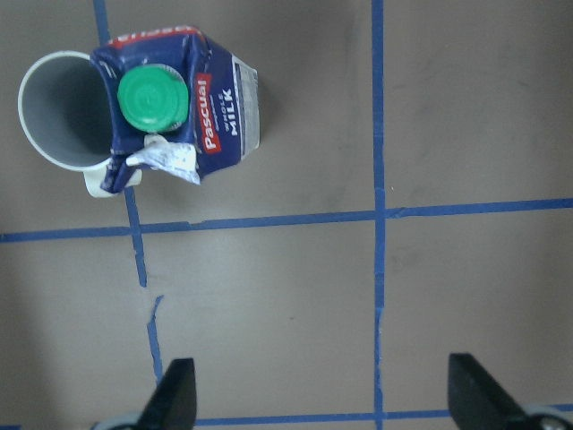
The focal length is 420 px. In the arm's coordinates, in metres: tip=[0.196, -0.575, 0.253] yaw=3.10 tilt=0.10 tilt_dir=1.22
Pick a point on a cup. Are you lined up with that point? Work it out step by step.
Cup: at (63, 98)
Where the gripper would land: (308, 220)
Error right in the picture ≈ -0.200 m
Error up in the picture ≈ 0.119 m
Picture right, in the arm's axes = (cos(yaw), sin(yaw)) = (cos(3.10), sin(3.10)) = (-0.999, 0.042)
Picture up, in the arm's axes = (-sin(yaw), cos(yaw)) = (-0.042, -0.999)
Move = error right × picture right + error up × picture up = -0.200 × (-0.999, 0.042) + 0.119 × (-0.042, -0.999) = (0.195, -0.127) m
Goal = tip + move = (0.196, -0.575) + (0.195, -0.127) = (0.391, -0.702) m
Distance to move = √(0.195² + (-0.127)²) = 0.233 m
Lined up (within 0.02 m)? 0.233 ≥ 0.02, so no
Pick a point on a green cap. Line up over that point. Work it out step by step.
Green cap: at (152, 91)
Where the gripper would land: (308, 220)
Error right in the picture ≈ -0.076 m
Error up in the picture ≈ 0.108 m
Picture right, in the arm's axes = (cos(yaw), sin(yaw)) = (cos(3.10), sin(3.10)) = (-0.999, 0.042)
Picture up, in the arm's axes = (-sin(yaw), cos(yaw)) = (-0.042, -0.999)
Move = error right × picture right + error up × picture up = -0.076 × (-0.999, 0.042) + 0.108 × (-0.042, -0.999) = (0.071, -0.111) m
Goal = tip + move = (0.196, -0.575) + (0.071, -0.111) = (0.267, -0.686) m
Distance to move = √(0.071² + (-0.111)²) = 0.132 m
Lined up already (within 0.02 m)? 0.132 ≥ 0.02, so no
